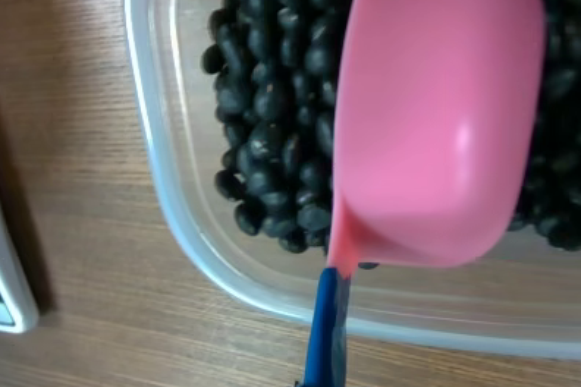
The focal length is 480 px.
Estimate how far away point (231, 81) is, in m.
0.131
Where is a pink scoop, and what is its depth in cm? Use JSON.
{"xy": [443, 43], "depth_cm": 10.1}
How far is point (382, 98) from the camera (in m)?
0.105
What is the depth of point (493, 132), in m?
0.102
